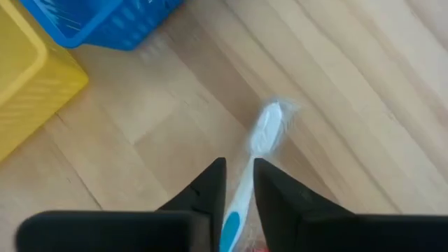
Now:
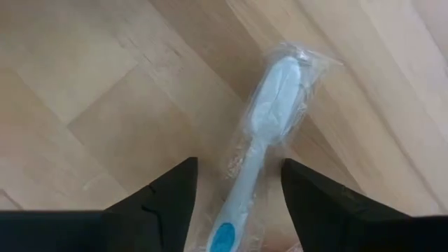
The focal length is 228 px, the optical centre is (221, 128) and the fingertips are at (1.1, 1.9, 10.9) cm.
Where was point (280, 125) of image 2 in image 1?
[268, 146]
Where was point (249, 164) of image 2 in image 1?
[249, 170]
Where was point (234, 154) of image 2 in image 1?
[240, 164]
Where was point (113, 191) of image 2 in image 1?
[157, 191]
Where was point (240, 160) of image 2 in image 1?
[243, 168]
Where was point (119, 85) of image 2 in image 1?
[167, 119]
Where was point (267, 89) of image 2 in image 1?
[260, 123]
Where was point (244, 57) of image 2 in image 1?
[248, 103]
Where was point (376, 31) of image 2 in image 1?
[335, 86]
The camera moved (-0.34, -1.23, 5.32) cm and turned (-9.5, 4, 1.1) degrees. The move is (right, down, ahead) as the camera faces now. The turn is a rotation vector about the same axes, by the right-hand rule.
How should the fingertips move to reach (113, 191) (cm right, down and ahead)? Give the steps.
In image 1: (157, 191)
Lens distortion: small
With the camera's turn undone = (157, 191) rotated by (9.5, -4, -1.1) degrees = (143, 154)
Disparity in y = 154 - 191 = -37 px
Pixels from centre = 154 - 128 = 26 px
Depth = (focal length * move down - pixels from centre * move ahead) / disparity = (228 * (-1.23) - 26 * 5.32) / (-37) = (-280.44 - 138.32) / (-37) = -418.76 / (-37) = 11.3 cm
Right of the camera = (x - centre x) * depth / focal length = (113 - 221) * 11.3 / 228 = -5.4 cm
Down from the camera = (y - centre y) * depth / focal length = (191 - 128) * 11.3 / 228 = 3.1 cm
From the fingertips = (right, down, depth) - fingertips = (-5.4, 3.1, 11.3) - (1.1, 1.9, 10.9) = (-6.5, 1.2, 0.4) cm
Between the fingers? no
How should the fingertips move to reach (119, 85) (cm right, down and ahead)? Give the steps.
In image 1: (167, 119)
Lens distortion: small
With the camera's turn undone = (167, 119) rotated by (9.5, -4, -1.1) degrees = (148, 81)
Disparity in x = 148 - 119 = 29 px
Pixels from centre = 148 - 221 = -73 px
Depth = (focal length * move right - pixels from centre * move ahead) / disparity = (228 * (-0.34) - (-73) * 5.32) / 29 = (-77.52 - (-388.36)) / 29 = 310.84 / 29 = 10.7 cm
Right of the camera = (x - centre x) * depth / focal length = (119 - 221) * 10.7 / 228 = -4.8 cm
Down from the camera = (y - centre y) * depth / focal length = (85 - 128) * 10.7 / 228 = -2.0 cm
From the fingertips = (right, down, depth) - fingertips = (-4.8, -2.0, 10.7) - (1.1, 1.9, 10.9) = (-5.9, -3.9, -0.2) cm
Between the fingers? no
